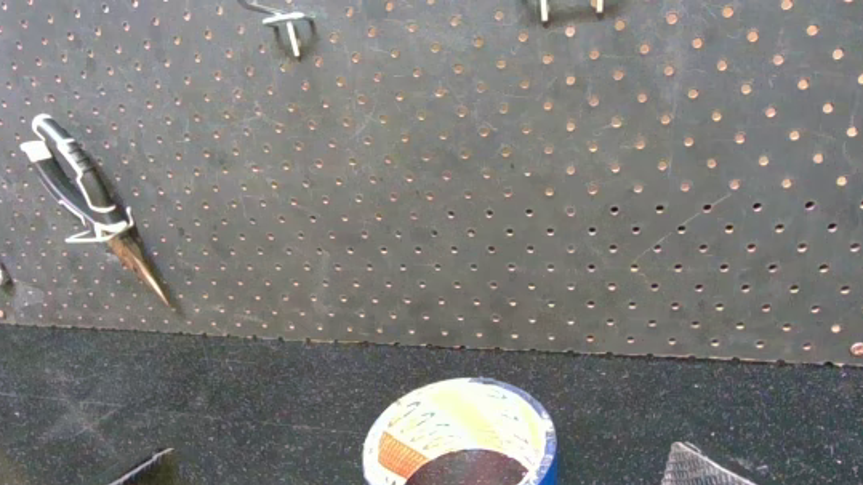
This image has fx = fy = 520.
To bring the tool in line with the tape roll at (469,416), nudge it right.
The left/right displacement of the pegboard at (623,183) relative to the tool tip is 10.2 cm right.
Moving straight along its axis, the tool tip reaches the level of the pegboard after 23.4 cm.
